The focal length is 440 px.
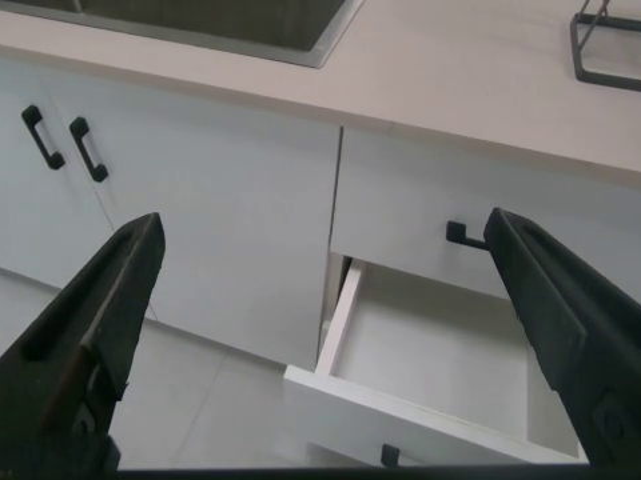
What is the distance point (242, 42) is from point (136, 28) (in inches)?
4.93

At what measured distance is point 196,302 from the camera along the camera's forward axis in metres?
0.786

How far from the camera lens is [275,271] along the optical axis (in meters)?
0.639

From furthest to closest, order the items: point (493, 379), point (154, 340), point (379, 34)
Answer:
1. point (154, 340)
2. point (493, 379)
3. point (379, 34)

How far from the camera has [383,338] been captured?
0.703 m

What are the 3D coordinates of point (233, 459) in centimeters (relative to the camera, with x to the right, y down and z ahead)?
(-17.4, 43.4, 85.5)

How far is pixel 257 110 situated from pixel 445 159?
18.4 centimetres

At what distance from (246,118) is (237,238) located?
0.207 meters

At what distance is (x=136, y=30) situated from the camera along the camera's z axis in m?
0.474

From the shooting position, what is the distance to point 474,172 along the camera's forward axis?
41.5 centimetres

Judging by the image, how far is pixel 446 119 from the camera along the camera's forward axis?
38.3cm

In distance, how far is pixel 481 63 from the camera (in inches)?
17.69

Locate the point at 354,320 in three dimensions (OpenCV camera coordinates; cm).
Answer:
(5.3, 13.0, 71.5)

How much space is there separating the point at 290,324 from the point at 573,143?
50.6cm

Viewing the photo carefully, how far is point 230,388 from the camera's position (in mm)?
933

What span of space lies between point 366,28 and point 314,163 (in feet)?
0.530

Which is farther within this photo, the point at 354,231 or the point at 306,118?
the point at 354,231

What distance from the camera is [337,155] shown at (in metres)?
0.443

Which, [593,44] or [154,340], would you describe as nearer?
[593,44]

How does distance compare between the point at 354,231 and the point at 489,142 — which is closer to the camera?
the point at 489,142

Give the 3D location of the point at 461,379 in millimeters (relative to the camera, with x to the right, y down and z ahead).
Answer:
(214, 213, 684)

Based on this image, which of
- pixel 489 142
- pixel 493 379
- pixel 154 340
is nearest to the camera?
pixel 489 142

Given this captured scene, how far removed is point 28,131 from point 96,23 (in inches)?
7.23
